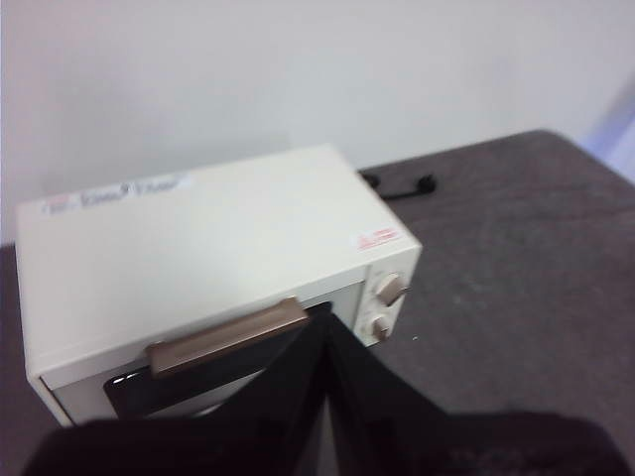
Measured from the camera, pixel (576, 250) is 31 in away.
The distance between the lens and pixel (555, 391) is 23 in.
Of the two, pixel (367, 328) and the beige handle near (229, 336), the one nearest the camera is the beige handle near (229, 336).
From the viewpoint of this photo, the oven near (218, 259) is 17 in away.
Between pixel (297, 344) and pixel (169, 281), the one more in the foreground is pixel (297, 344).
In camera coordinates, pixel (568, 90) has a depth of 41 in.
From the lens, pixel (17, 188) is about 25 in away.
